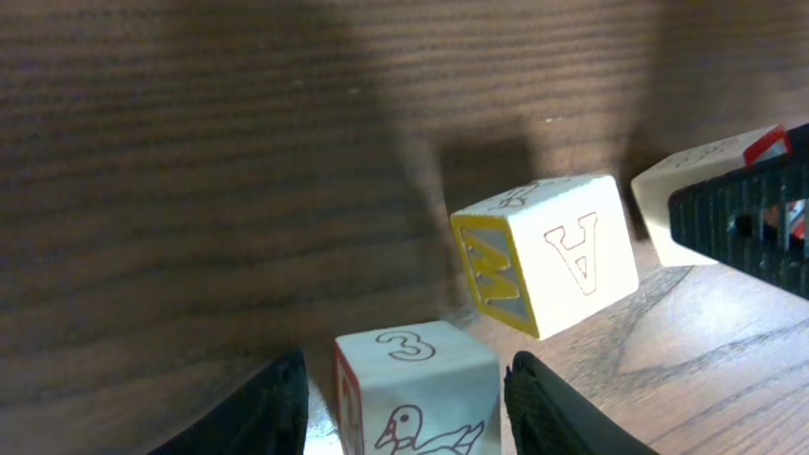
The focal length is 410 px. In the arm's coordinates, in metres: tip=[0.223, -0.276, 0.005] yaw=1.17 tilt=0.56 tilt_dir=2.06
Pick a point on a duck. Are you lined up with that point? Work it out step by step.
Duck: pixel (402, 418)
Going straight down, the gripper lands at: (404, 373)
Error right in the image: about -0.007 m
Error up in the image: about -0.002 m
Image right, in the arm's axes = (cos(yaw), sin(yaw)) = (cos(1.17), sin(1.17)) = (0.390, 0.921)
Image up, in the arm's axes = (-sin(yaw), cos(yaw)) = (-0.921, 0.390)
Move = error right * image right + error up * image up = -0.007 * (0.390, 0.921) + (-0.002) * (-0.921, 0.390) = (-0.001, -0.007) m
New position = tip + move = (0.223, -0.276) + (-0.001, -0.007) = (0.222, -0.283) m
Length of the move = sqrt((-0.001)^2 + (-0.007)^2) = 0.007 m
Lined up (within 0.02 m)? 0.007 < 0.02, so yes
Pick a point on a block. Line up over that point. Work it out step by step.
Block: pixel (540, 235)
Going straight down, the gripper lands at: (404, 373)
Error right in the image: about 0.024 m
Error up in the image: about 0.032 m
Image right, in the arm's axes = (cos(yaw), sin(yaw)) = (cos(1.17), sin(1.17)) = (0.390, 0.921)
Image up, in the arm's axes = (-sin(yaw), cos(yaw)) = (-0.921, 0.390)
Move = error right * image right + error up * image up = 0.024 * (0.390, 0.921) + 0.032 * (-0.921, 0.390) = (-0.020, 0.035) m
New position = tip + move = (0.223, -0.276) + (-0.020, 0.035) = (0.203, -0.241) m
Length of the move = sqrt((-0.020)^2 + 0.035^2) = 0.040 m
Lined up to begin with (within 0.02 m)? 0.040 >= 0.02, so no
